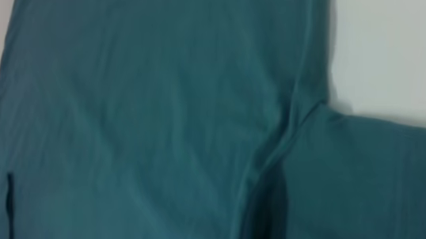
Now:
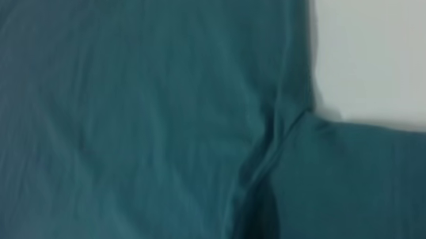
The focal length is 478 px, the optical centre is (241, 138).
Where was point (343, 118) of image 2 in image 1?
[354, 111]
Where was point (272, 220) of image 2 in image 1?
[282, 202]
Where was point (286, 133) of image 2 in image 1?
[300, 122]
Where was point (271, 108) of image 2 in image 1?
[288, 98]
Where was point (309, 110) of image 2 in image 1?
[324, 102]
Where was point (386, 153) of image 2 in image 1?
[392, 146]
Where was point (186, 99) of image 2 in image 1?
[206, 85]
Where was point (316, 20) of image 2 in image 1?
[335, 18]
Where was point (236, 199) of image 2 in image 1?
[249, 181]
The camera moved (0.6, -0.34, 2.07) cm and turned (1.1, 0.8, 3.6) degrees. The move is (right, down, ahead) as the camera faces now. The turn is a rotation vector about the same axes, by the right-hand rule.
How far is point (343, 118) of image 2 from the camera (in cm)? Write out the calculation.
Match in image 1: (354, 111)
Lens distortion: small
With the camera's turn undone = (354, 111) rotated by (-1.1, -0.8, -3.6) degrees = (345, 113)
Disparity in y = 113 − 118 = -5 px, too small to triangulate
Depth by eye ≈ 26.2 cm
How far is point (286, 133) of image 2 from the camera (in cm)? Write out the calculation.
Match in image 1: (300, 122)
Lens distortion: small
With the camera's turn undone = (300, 122) rotated by (-1.1, -0.8, -3.6) degrees = (292, 128)
Disparity in x = 292 − 286 = 6 px, too small to triangulate
Depth by eye ≈ 27.5 cm
